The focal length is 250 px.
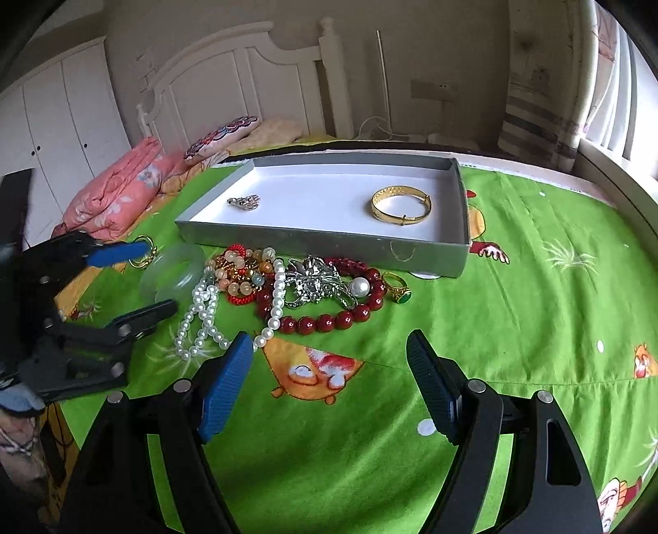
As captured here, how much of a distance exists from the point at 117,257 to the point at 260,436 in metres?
0.18

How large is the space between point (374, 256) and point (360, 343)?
2.62 inches

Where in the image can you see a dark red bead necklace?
(329, 321)

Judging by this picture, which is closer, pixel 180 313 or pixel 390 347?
pixel 390 347

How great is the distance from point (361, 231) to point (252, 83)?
1.18m

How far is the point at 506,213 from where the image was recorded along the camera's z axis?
21.8 centimetres

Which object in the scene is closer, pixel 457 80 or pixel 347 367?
pixel 347 367

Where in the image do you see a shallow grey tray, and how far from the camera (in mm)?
(313, 236), 190 mm

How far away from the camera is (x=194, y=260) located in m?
0.22

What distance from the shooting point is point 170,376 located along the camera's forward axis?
0.14 m

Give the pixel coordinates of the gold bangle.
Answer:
(401,206)

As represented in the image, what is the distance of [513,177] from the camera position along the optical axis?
0.28m

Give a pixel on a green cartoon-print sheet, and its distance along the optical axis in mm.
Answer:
[514,329], 132 mm

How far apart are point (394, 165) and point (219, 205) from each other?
0.765ft

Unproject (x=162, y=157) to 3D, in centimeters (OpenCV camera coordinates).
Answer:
(-85.9, -58.3, 98.3)

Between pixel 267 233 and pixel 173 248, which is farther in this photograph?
pixel 173 248

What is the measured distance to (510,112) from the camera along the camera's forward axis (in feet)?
1.64

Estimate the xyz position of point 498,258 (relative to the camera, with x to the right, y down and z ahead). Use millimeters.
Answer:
(139, -11, 178)

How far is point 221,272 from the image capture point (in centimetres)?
18.8

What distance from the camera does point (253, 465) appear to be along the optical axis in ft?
0.33

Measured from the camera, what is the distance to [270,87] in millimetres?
923
